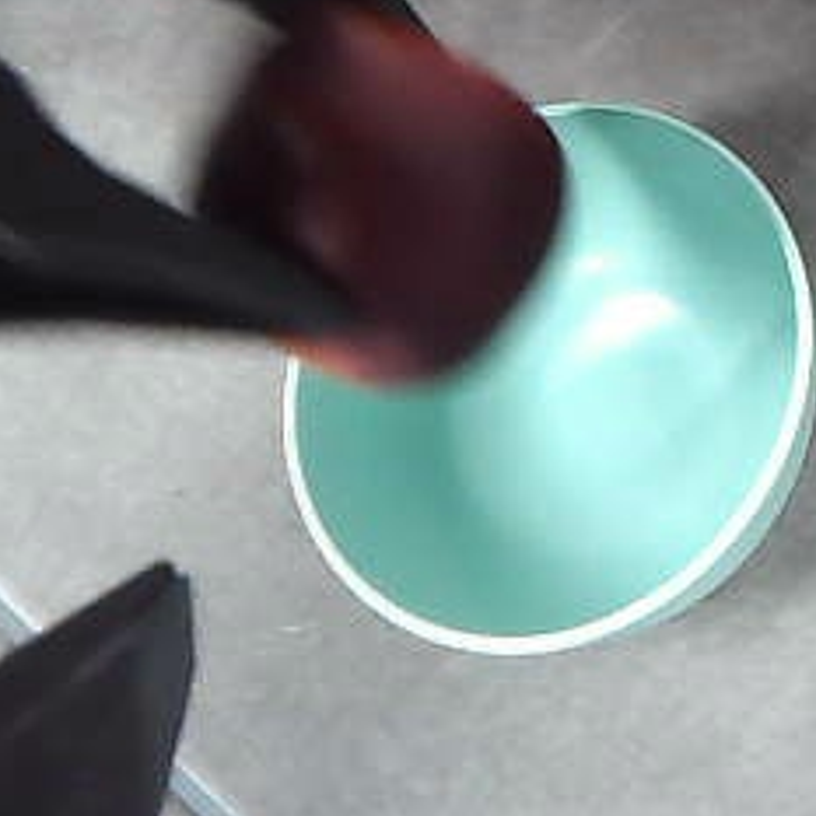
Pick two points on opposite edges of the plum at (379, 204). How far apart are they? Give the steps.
Physical span ~ 5.3 cm
Endpoints: (234, 118), (523, 291)
Span in the image = sqrt((523 - 234)**2 + (291 - 118)**2) = 337 px
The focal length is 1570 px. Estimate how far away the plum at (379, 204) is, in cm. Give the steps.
Distance = focal length * physical span / span in the image = 1570 * 5.3 / 337 = 24.7 cm
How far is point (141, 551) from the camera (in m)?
0.41
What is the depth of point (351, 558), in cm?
32.8
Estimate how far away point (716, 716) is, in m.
0.34
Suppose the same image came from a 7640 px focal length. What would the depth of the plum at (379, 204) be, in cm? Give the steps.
Distance = focal length * physical span / span in the image = 7640 * 5.3 / 337 = 120.2 cm
